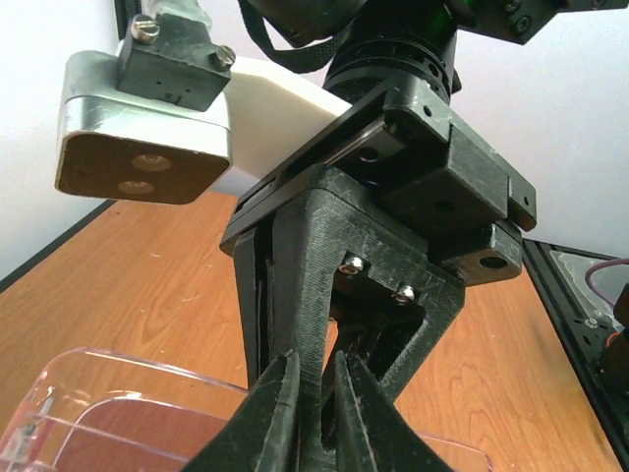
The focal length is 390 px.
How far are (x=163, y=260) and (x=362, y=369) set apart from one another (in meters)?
0.51

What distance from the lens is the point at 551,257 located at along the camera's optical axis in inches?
26.86

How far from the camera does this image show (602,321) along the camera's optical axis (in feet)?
1.80

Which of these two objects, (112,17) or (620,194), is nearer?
(112,17)

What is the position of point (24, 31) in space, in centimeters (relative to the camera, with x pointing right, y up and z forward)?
(-34.6, 24.7, 45.9)

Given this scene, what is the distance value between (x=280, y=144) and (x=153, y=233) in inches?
20.41

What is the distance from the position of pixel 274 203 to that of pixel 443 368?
406 millimetres

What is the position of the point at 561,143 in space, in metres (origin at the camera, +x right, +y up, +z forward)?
(0.413, 0.155, 0.627)

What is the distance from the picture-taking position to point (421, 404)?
0.41m

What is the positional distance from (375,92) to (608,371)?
20.55 inches

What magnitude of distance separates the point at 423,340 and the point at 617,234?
2.560ft

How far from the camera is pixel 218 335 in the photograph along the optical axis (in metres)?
0.45

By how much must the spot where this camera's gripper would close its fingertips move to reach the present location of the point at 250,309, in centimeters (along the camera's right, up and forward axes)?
(-2.0, 1.2, 2.5)

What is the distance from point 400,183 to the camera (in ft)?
0.35

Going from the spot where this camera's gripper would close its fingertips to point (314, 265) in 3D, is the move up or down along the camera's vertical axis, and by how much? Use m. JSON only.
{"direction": "up", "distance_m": 0.027}

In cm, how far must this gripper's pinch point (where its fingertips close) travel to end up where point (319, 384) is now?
0.5

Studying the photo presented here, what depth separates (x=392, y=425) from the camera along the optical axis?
0.06 meters

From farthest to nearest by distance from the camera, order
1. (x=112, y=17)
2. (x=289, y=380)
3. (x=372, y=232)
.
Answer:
(x=112, y=17) → (x=372, y=232) → (x=289, y=380)

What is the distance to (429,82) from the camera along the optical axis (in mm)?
144

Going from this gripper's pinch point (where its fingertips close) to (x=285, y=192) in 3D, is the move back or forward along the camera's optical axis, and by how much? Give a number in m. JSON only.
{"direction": "forward", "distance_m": 0.023}

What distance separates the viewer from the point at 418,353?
0.12m

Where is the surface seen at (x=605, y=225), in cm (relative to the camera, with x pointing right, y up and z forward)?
(53.3, 2.1, 68.8)

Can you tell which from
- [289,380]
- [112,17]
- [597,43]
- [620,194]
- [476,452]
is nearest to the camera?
[289,380]

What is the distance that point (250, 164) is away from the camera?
0.14 m

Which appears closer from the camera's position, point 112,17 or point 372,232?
point 372,232

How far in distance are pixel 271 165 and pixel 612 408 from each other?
500mm

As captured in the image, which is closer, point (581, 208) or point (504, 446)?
point (504, 446)
